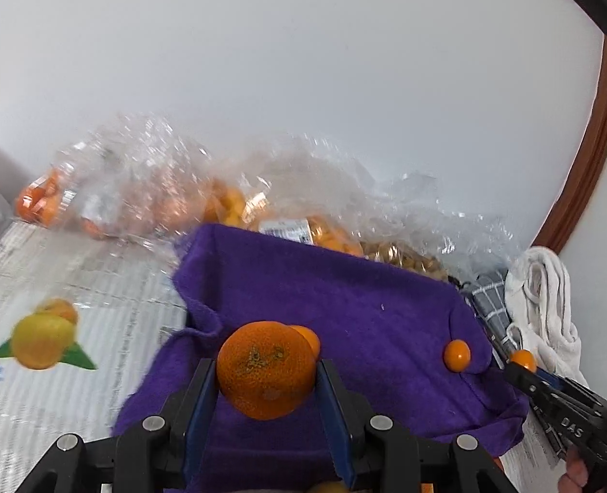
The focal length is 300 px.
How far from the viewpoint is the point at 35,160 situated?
11.53 inches

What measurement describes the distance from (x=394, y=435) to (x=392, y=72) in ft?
1.36

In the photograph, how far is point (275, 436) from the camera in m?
0.16

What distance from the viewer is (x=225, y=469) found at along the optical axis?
0.11 metres

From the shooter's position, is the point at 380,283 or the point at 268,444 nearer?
the point at 268,444

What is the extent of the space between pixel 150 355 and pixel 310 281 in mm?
172

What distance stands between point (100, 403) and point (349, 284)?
0.26 meters

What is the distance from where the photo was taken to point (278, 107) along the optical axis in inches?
13.68

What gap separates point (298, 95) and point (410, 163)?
195 millimetres

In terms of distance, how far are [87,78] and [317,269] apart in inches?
15.08

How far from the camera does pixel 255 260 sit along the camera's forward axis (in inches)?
10.87

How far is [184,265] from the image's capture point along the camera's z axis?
20.9 cm

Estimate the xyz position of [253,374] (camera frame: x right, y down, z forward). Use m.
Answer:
(-0.017, 0.045, 0.097)

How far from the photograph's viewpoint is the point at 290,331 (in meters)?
0.11

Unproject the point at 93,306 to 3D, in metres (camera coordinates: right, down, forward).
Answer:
(-0.161, 0.041, 0.183)

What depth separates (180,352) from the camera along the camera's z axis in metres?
0.15

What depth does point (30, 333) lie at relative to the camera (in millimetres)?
137

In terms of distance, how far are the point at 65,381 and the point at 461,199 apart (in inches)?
22.81

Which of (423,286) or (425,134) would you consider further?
(425,134)

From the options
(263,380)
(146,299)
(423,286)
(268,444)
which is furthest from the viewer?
(423,286)

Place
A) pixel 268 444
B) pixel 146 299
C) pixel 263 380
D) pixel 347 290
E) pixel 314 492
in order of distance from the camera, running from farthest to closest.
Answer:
1. pixel 347 290
2. pixel 146 299
3. pixel 268 444
4. pixel 314 492
5. pixel 263 380

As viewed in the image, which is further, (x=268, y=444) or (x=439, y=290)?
(x=439, y=290)

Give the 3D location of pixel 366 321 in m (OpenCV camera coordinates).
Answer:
(0.064, 0.073, 0.286)
